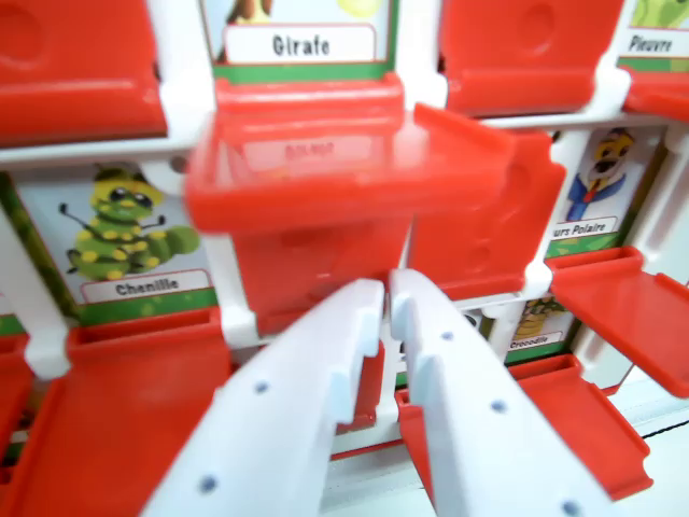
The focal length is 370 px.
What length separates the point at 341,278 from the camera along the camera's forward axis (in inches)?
2.66

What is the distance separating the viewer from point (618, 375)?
117 millimetres

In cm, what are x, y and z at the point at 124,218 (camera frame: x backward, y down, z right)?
(-6.2, -0.4, -3.6)

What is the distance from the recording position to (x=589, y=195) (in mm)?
83

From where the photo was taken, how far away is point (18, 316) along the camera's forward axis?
6.1 cm

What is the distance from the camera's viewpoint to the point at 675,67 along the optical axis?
0.226 ft

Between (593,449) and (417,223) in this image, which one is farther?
(593,449)

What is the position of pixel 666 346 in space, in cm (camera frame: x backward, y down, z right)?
(-6.5, 1.8, 5.6)

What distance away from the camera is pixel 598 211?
8.7 cm

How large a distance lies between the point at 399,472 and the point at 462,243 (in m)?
0.085

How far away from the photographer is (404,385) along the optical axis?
106 mm

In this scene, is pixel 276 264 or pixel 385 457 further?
pixel 385 457

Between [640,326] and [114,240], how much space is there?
0.095m

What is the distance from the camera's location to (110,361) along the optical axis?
65 millimetres

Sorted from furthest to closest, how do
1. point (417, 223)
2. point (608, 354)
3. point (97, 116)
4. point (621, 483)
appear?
point (608, 354), point (621, 483), point (417, 223), point (97, 116)

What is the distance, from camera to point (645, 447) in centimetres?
9.2

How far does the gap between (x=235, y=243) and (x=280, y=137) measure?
2.2cm

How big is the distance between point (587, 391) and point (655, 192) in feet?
0.191

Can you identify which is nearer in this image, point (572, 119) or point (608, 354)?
point (572, 119)

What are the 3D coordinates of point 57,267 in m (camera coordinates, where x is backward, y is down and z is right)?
(-0.064, 0.004, -0.049)

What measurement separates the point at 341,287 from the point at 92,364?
45 mm

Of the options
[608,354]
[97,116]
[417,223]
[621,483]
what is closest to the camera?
[97,116]

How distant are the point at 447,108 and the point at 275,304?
44 mm
